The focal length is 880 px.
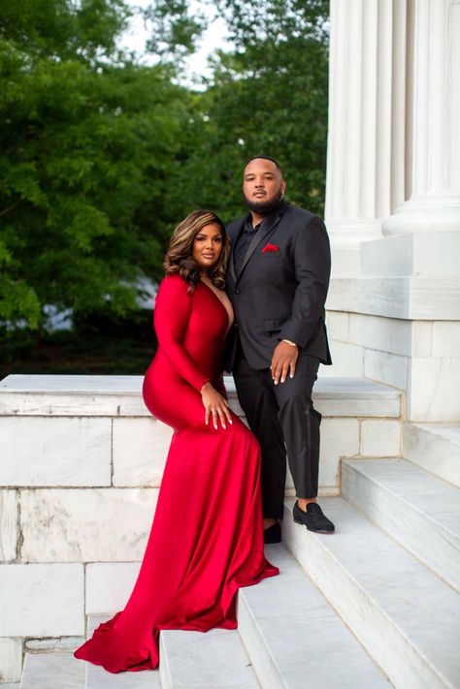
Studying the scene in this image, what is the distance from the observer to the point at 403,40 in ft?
24.3

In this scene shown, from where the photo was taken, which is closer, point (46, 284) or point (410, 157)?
point (410, 157)

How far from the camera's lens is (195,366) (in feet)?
15.5

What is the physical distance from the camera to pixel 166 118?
56.0ft

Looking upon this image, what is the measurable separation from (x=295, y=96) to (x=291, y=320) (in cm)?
1308

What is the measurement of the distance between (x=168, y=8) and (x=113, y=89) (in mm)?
10514

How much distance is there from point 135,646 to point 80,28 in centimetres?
1364

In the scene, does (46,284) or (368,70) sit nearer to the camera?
(368,70)

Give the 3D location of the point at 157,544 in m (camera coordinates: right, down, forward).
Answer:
(-0.39, 1.07, 4.70)

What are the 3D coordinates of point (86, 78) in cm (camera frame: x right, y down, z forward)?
(-223, -416, 1371)

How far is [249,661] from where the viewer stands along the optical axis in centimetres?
408

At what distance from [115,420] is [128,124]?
9.42 m

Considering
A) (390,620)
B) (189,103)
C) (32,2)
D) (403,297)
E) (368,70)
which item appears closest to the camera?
(390,620)

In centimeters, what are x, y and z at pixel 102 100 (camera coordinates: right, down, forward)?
(-213, -409, 1470)

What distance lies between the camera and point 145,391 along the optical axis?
4953 mm

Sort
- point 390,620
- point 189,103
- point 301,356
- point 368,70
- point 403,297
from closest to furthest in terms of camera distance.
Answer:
1. point 390,620
2. point 301,356
3. point 403,297
4. point 368,70
5. point 189,103

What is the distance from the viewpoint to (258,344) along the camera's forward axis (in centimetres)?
476

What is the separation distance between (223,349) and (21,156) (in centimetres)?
953

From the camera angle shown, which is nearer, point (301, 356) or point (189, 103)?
point (301, 356)

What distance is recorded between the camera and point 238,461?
4641mm

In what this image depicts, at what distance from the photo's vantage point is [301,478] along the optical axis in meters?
4.63

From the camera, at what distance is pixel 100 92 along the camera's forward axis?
46.8ft

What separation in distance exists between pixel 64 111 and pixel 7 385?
28.6 ft
